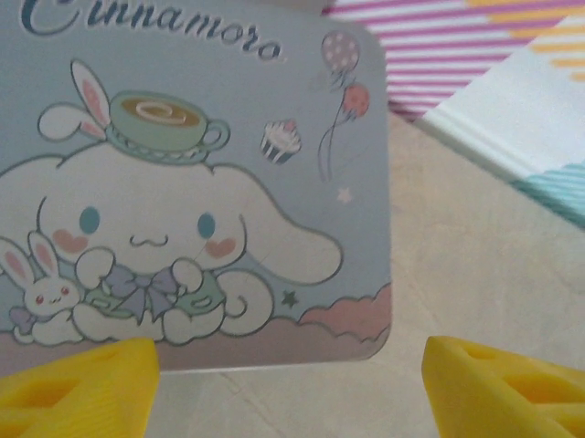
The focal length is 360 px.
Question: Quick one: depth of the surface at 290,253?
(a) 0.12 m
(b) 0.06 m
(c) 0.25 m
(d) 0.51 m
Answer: a

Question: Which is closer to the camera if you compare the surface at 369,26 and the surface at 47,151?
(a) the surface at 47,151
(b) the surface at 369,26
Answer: a

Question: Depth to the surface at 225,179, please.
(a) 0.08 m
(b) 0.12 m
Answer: b

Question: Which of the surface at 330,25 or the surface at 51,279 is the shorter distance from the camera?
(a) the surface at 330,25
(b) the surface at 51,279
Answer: b

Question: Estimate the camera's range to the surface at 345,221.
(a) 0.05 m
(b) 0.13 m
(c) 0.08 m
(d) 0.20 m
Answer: b

